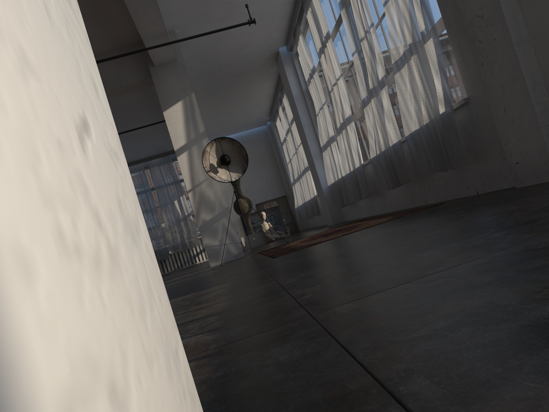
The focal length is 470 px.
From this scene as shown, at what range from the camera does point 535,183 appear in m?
3.45

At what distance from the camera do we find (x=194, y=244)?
1558cm

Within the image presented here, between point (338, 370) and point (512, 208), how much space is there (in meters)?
1.86

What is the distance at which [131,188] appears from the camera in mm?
257

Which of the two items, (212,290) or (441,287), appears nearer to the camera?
(441,287)

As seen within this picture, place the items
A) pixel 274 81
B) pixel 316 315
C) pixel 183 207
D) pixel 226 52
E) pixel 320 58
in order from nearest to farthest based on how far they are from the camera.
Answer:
pixel 316 315, pixel 320 58, pixel 226 52, pixel 274 81, pixel 183 207

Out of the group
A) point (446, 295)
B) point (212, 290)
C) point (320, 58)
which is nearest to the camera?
point (446, 295)

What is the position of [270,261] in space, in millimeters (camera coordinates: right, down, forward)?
(-215, 400, 4210)

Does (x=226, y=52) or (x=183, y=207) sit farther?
(x=183, y=207)

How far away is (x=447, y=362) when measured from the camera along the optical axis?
0.64m

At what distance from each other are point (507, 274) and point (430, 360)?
45 centimetres

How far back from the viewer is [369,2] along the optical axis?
19.3 feet

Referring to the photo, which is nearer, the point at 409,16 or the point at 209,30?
the point at 409,16

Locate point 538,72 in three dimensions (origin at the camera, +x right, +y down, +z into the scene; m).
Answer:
(1.66, -0.98, 3.24)

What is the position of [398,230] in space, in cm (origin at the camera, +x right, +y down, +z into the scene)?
(69, 9, 319)

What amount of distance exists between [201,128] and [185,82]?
812 mm

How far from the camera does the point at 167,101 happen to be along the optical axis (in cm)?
790

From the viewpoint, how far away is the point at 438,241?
1.94 m

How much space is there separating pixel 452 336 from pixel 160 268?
16.1 metres

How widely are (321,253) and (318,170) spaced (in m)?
7.11

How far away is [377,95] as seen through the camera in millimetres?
5939

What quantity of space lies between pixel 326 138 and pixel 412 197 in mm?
3398

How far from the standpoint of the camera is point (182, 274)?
8.94 m
